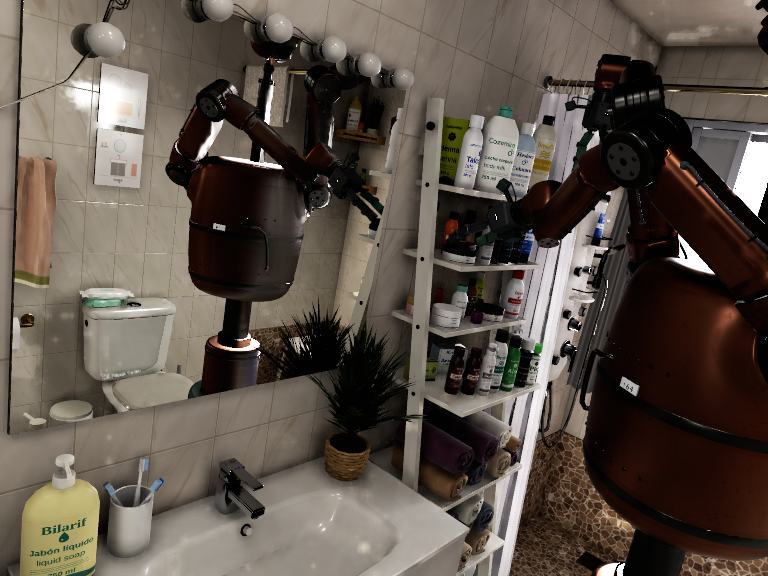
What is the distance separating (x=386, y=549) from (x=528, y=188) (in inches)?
41.18

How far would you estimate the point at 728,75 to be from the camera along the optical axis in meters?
2.273

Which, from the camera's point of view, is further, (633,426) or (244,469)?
(244,469)

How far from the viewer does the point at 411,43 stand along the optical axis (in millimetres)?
1356

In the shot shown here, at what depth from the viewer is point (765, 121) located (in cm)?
219.6

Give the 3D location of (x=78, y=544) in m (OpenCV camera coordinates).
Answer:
(-0.523, 0.439, 0.960)

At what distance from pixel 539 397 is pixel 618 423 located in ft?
2.951

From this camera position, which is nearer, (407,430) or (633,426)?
(633,426)

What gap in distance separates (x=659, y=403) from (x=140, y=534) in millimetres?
973

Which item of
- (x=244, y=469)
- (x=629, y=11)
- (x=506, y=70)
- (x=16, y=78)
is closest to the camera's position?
(x=16, y=78)

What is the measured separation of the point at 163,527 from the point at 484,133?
117.6cm

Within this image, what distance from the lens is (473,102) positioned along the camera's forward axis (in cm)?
159.3

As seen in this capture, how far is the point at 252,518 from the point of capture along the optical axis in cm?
116.4

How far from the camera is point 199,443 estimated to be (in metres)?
1.229

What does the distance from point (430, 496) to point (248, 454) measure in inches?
20.42

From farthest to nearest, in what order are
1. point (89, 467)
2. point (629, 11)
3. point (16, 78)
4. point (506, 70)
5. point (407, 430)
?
point (629, 11) → point (506, 70) → point (407, 430) → point (89, 467) → point (16, 78)

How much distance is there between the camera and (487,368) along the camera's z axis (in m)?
1.543

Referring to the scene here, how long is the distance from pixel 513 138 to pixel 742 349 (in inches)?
31.29

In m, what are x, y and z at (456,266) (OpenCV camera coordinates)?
(0.184, -0.055, 1.422)

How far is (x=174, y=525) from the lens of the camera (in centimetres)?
117.2

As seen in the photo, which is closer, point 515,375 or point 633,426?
point 633,426

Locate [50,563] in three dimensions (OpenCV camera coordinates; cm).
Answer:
(-55.9, 46.2, 94.0)

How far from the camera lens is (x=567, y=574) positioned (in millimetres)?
2494
